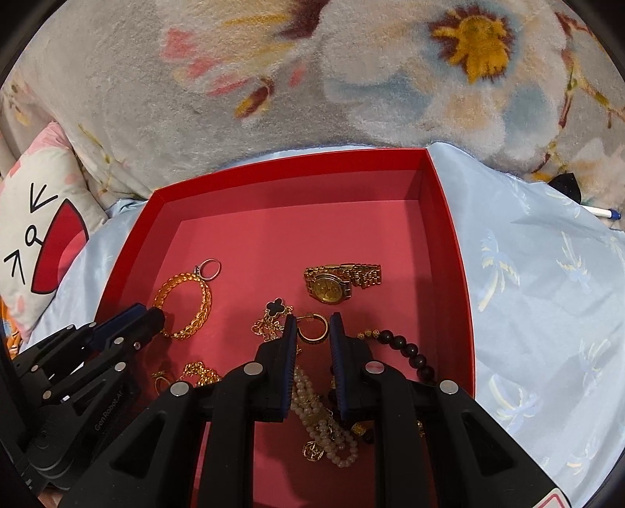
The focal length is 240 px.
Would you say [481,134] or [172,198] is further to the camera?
[172,198]

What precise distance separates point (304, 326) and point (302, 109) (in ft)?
0.608

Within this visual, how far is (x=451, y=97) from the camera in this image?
0.138 meters

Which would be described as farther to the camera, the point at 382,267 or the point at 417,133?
the point at 417,133

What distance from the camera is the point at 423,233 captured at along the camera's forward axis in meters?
0.157

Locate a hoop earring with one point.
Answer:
[312, 330]

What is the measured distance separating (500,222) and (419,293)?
92 millimetres

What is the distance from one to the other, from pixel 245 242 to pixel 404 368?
149 mm

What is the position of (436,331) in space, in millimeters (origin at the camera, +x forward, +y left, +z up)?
(124, -71, -40)

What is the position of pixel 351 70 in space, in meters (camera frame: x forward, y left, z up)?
(0.145, -0.029, 0.152)

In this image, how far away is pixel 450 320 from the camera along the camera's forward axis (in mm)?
101

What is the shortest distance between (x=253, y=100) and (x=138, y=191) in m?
0.293

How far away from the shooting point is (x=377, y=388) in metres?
0.071

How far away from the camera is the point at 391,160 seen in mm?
147

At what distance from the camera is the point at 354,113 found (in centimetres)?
18.5

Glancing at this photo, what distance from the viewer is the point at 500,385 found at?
3.89 inches

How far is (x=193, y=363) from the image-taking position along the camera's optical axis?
14.7 centimetres

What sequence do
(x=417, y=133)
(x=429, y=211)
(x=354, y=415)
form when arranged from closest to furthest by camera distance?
(x=354, y=415) < (x=429, y=211) < (x=417, y=133)
